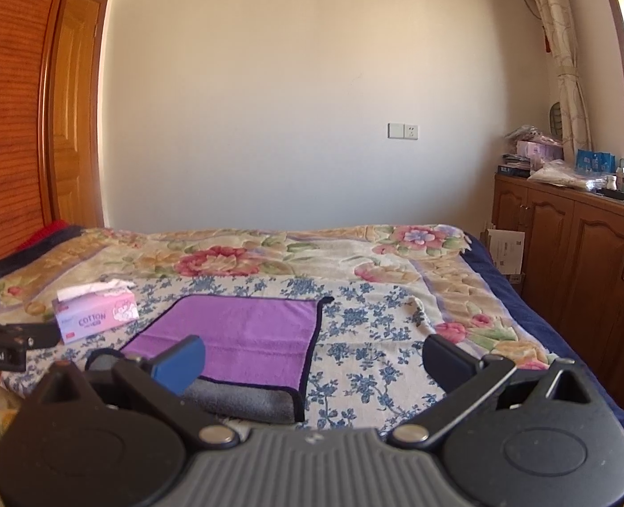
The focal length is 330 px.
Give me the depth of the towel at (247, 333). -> 51.1 centimetres
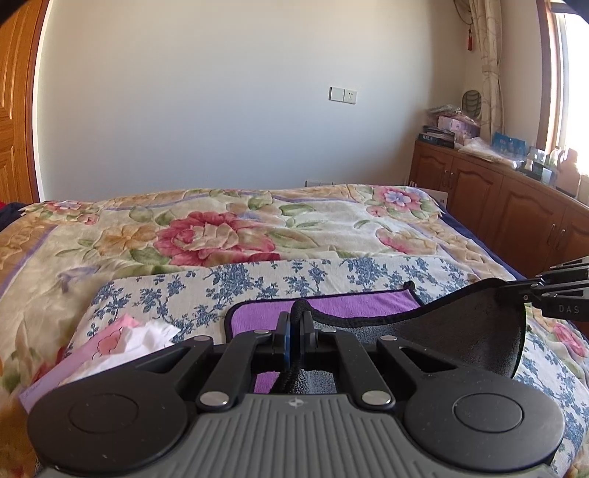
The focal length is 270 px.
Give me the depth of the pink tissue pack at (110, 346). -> 18.0 centimetres
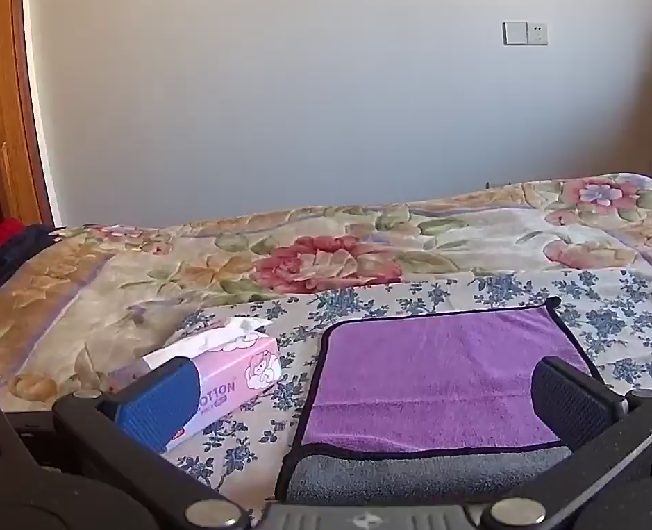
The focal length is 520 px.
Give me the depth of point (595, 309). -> 60.8 centimetres
